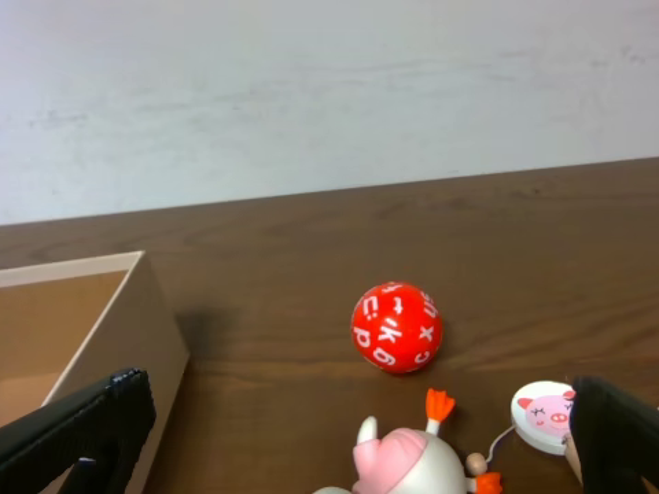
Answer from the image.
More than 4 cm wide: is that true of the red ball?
Yes
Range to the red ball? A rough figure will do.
Approx. 28 cm
